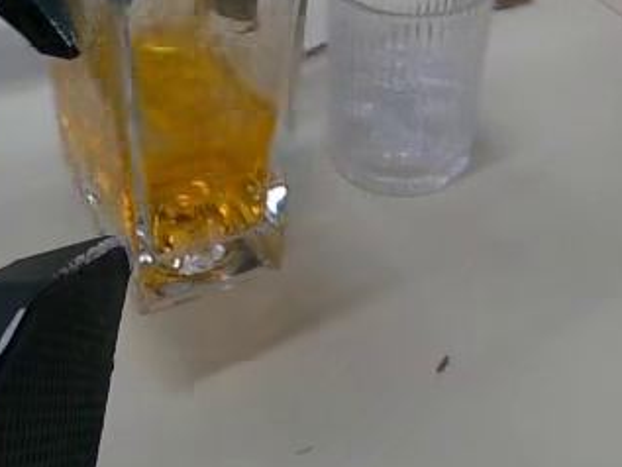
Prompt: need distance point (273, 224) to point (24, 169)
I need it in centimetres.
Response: approx 12.8 centimetres

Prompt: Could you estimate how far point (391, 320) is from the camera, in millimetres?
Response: Its depth is about 299 millimetres.

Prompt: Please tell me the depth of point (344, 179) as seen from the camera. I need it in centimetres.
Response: Its depth is about 35.4 centimetres.

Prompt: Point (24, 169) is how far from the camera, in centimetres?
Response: Depth: 35.6 centimetres.

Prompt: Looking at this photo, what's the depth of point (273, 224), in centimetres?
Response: It's roughly 31.4 centimetres from the lens.

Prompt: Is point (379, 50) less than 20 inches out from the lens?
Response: Yes.

